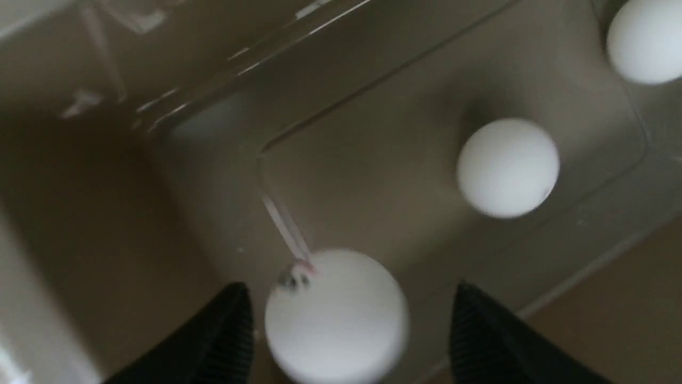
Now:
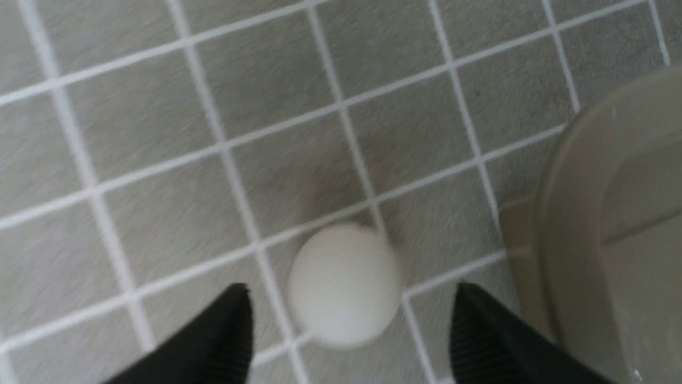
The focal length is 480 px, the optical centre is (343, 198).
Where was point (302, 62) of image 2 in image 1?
out of view
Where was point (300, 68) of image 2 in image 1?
out of view
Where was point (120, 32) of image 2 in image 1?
out of view
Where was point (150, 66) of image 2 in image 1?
out of view
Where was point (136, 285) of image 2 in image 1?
out of view
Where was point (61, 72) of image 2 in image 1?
out of view
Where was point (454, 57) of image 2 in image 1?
out of view
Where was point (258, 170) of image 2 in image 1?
out of view
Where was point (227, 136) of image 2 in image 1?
out of view
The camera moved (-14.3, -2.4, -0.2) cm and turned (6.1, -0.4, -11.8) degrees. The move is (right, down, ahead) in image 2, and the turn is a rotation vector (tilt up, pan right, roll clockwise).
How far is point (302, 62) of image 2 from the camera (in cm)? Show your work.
In image 1: out of view, so can't triangulate
Depth by eye ≈ 19.0 cm
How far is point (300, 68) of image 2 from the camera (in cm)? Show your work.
In image 1: out of view, so can't triangulate
Depth by eye ≈ 18.9 cm
